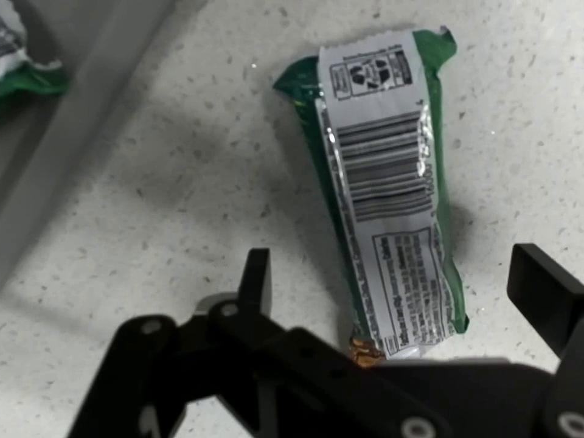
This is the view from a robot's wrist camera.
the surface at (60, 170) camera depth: 14.1 cm.
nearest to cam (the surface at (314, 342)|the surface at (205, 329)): The surface at (314, 342).
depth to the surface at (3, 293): 18.3 cm.
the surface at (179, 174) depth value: 16.0 cm.
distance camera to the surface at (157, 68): 14.4 cm.
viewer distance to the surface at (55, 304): 18.5 cm.
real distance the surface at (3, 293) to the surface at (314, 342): 15.0 cm.
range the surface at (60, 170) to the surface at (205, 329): 7.1 cm.
